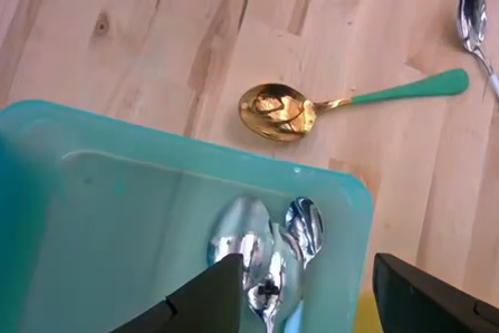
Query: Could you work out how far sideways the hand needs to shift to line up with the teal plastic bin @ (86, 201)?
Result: left: 13 cm
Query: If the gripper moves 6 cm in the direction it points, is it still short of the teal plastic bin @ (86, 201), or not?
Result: yep
